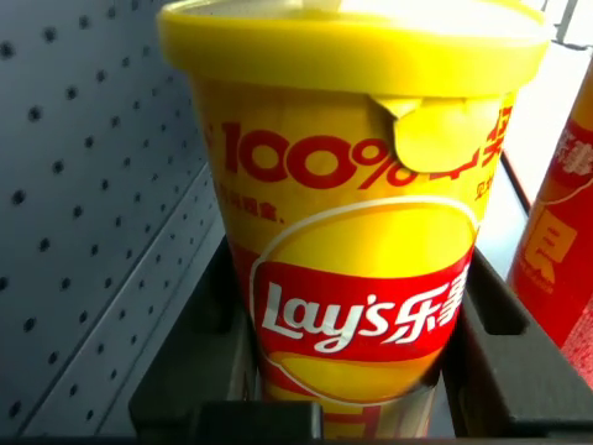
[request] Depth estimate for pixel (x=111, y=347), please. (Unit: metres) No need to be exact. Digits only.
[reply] 0.25
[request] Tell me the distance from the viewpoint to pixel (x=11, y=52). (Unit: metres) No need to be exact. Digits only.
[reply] 0.17
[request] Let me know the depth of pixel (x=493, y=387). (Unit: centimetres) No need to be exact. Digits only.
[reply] 7
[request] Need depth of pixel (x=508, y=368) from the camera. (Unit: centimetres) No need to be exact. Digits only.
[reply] 7
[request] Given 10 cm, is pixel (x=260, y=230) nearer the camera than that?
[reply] yes
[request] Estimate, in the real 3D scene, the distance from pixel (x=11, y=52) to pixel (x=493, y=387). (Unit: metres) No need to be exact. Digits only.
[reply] 0.21
